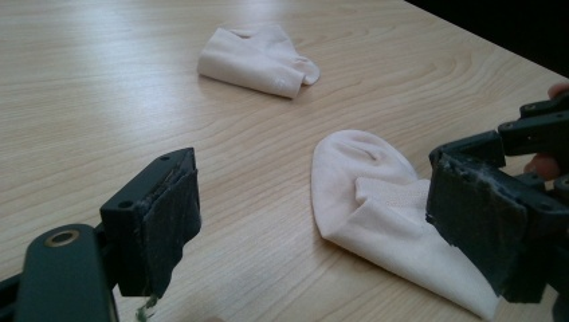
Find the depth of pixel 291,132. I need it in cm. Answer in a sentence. Measured from the camera, pixel 291,132 is 21.0 centimeters away.
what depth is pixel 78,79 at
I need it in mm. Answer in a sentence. From the lens, pixel 78,79 is about 206 millimeters away.
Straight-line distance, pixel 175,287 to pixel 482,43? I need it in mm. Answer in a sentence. The distance separating pixel 175,287 and pixel 482,43 is roughly 546 millimeters.
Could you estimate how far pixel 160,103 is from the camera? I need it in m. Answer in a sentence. The distance between the lens and pixel 160,103 is 0.205 meters.
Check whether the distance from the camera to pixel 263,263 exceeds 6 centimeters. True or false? true
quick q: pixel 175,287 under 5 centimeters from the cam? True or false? false
